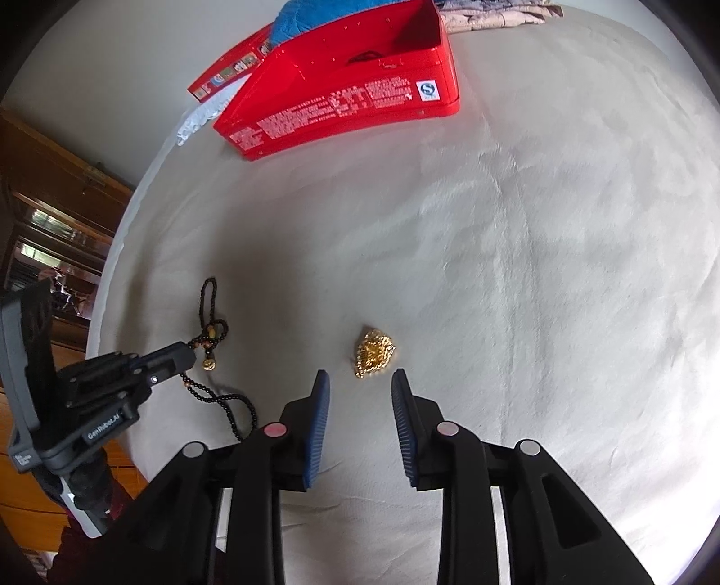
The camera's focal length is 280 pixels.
<question>Work out how far the spot at pixel (x=240, y=293) is from the camera's viewpoint. (Unit: millimetres) Reply in plain English.</question>
<answer>Close to 219 millimetres.</answer>
<question>Work out how far the spot at pixel (x=424, y=186) is from the camera's viewpoint. (Unit: millimetres) Reply in plain English.</question>
<answer>Close to 175 millimetres.</answer>
<question>Work out how far the spot at pixel (x=360, y=302) is from the camera's viewpoint. (Unit: millimetres) Reply in plain English.</question>
<answer>Close to 171 millimetres.</answer>
<question>Work out how far the spot at pixel (x=496, y=263) is from the camera's viewpoint. (Unit: millimetres) Reply in plain English.</question>
<answer>Close to 143 millimetres.</answer>
